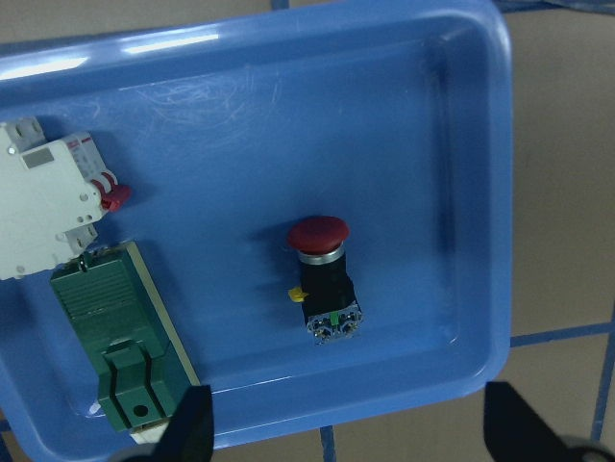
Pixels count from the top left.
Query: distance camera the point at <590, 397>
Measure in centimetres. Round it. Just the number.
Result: 38
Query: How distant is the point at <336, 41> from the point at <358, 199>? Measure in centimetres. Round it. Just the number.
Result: 10
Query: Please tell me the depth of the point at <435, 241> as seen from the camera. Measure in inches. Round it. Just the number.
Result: 12
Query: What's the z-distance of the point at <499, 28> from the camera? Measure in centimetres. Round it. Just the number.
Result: 23
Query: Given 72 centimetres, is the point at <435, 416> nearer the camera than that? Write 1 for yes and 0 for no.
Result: 1
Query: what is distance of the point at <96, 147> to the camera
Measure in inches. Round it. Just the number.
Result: 10
